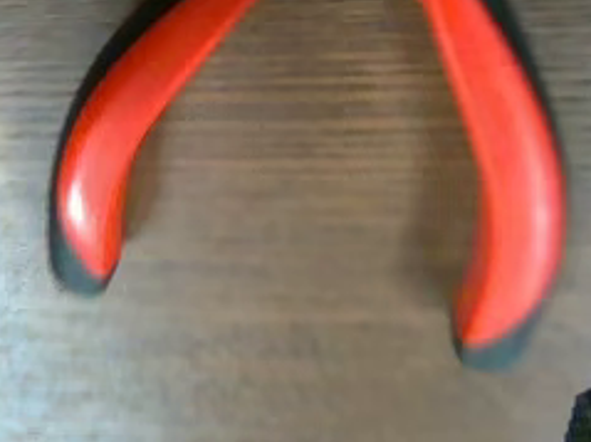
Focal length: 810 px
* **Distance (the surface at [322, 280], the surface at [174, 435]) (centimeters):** 5.1
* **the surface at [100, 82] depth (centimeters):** 11.4
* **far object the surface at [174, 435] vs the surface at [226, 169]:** surface at [174, 435]
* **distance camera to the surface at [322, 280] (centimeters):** 14.1
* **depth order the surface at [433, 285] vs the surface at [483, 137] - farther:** surface at [433, 285]
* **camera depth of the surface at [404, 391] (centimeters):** 15.4
